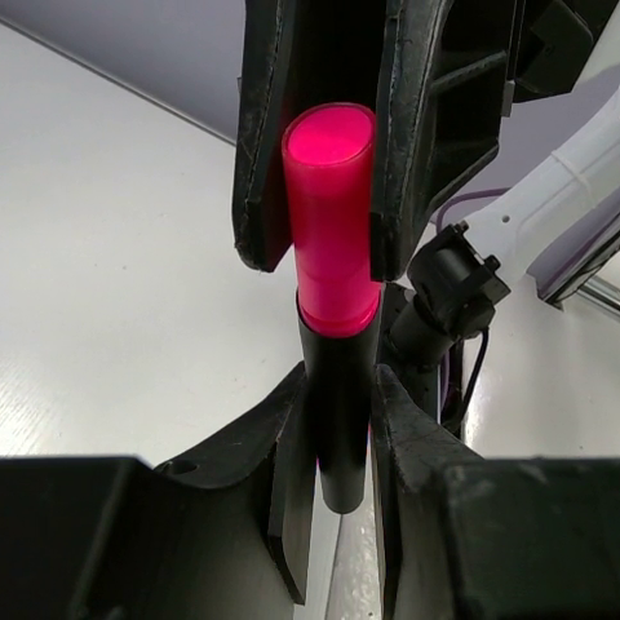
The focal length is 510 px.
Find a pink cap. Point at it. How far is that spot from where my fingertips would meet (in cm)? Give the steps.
Where the fingertips would meet: pixel (344, 372), depth ≈ 14.9 cm
Pink cap: pixel (327, 145), depth ≈ 8.1 cm
Forward = object depth - fingertip depth = 8.1 - 14.9 = -6.8 cm
Right of the fingertips ≈ 0.0 cm
Down from the fingertips ≈ -4.4 cm
Distance = sqrt(forward^2 + right^2 + down^2) = sqrt((-6.8)^2 + 0.0^2 + (-4.4)^2) = 8.1 cm
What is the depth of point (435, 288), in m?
0.46
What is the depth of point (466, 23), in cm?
12.6
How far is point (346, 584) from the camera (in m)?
0.35
